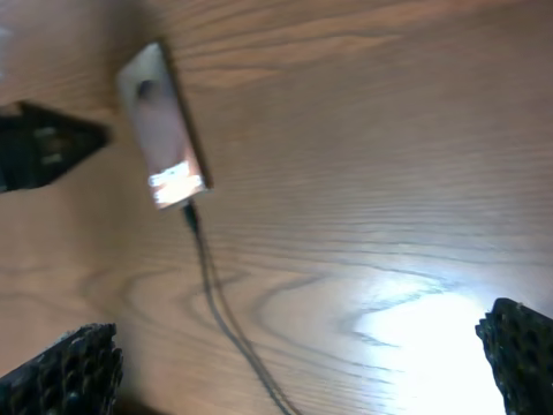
How far do you reckon the spot at (22, 352) is from the spot at (160, 158) in inches? Leave out the unit.
Answer: 20.6
In this picture, how far from the camera is the spot at (22, 352) in inches? Leave out the unit.
Answer: 26.3
Judging by depth only, is the spot at (54, 190) nearer to the viewer than the spot at (419, 78)?
Answer: no
Measure the straight-line distance from the spot at (419, 78) to the spot at (160, 338). In inches, please. Leave out the unit.
Answer: 15.7
which one closer to camera, the spot at (316, 326) or the spot at (418, 276)?
Answer: spot at (418, 276)
From the camera's point of view, is the spot at (160, 158) more than 8.6in away?
Answer: yes
